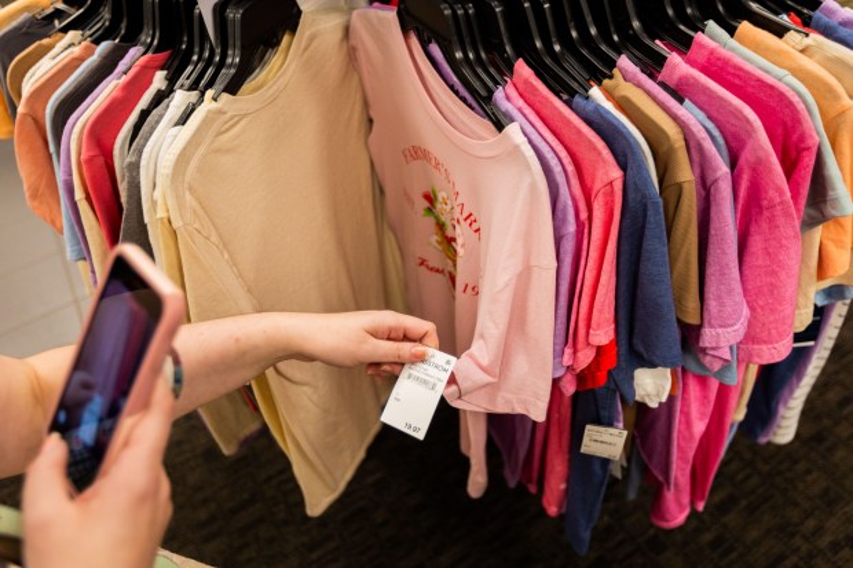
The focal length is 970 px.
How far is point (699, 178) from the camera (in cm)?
89.5
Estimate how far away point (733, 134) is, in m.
0.888
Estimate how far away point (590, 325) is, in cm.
94.4
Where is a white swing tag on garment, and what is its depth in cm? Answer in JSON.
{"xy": [418, 394], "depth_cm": 91.5}
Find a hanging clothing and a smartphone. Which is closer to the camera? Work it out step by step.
Hanging clothing: at (308, 224), depth ≈ 110.1 cm
Smartphone: at (116, 359), depth ≈ 63.7 cm
Compare the depths: 63.7 < 110.1
Answer: smartphone
